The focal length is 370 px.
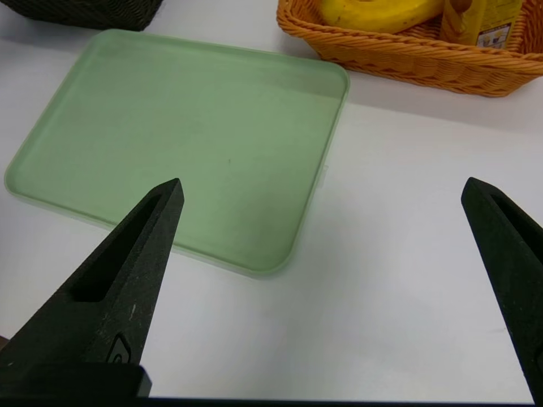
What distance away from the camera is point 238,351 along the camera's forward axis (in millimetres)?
345

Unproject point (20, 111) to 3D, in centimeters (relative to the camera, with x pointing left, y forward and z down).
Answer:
(34.9, 52.5, -12.9)

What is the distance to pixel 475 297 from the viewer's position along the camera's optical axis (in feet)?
1.056

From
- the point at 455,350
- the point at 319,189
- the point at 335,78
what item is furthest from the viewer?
the point at 335,78

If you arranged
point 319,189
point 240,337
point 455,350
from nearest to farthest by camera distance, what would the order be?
1. point 455,350
2. point 240,337
3. point 319,189

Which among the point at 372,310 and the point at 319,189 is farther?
the point at 319,189

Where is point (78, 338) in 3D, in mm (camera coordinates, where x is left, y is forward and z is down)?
(33, 64, 23)

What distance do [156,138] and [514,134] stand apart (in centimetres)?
40.7

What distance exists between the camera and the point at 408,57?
0.366m

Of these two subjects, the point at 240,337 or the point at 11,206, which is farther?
the point at 11,206

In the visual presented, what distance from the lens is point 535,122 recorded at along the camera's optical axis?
0.374 metres

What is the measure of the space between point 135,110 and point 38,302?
0.826 ft

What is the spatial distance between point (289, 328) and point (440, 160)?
23.2 centimetres

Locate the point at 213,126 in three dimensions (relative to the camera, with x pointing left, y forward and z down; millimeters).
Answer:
(69, 447, -92)

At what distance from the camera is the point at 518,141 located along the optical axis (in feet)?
1.214

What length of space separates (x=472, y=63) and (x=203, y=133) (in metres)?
0.294

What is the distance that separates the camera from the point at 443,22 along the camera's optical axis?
1.290 ft

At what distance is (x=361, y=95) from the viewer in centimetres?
42.9

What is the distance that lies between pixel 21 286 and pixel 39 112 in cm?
24.2

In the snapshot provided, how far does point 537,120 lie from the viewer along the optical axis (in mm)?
376

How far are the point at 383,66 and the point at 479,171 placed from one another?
15.8cm

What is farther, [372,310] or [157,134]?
[157,134]

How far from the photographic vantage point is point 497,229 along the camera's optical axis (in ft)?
0.305
